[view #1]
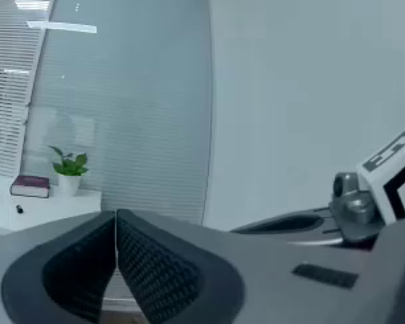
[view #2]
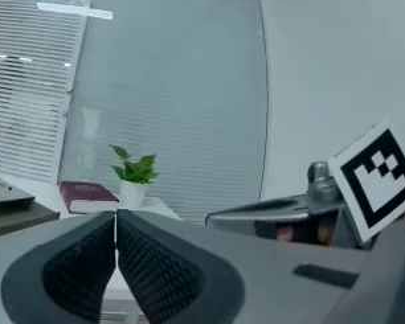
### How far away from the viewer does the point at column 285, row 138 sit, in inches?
53 in

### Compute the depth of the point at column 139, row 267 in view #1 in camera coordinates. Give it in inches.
4 in

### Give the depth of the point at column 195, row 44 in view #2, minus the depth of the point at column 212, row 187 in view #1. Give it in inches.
-13 in

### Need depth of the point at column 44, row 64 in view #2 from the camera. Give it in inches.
24 in

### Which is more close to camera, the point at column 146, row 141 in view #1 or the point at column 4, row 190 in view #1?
The point at column 4, row 190 in view #1

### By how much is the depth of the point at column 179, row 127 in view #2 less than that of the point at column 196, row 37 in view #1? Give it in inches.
9 in

